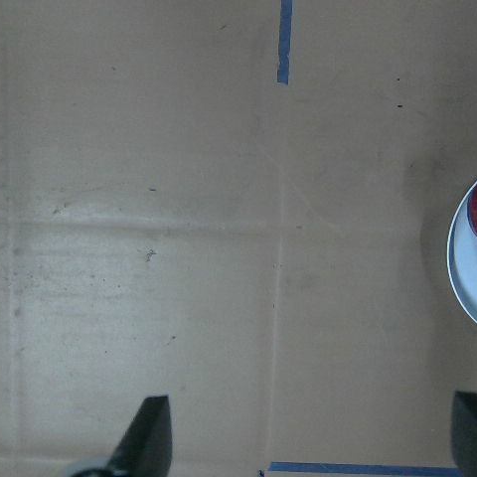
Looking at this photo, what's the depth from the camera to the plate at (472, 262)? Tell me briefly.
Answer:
Approximately 16.9 inches.
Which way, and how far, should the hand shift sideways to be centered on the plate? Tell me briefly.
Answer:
6.7 inches right, roughly.
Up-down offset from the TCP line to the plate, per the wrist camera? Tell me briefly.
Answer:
The plate is 0.3 inches up.
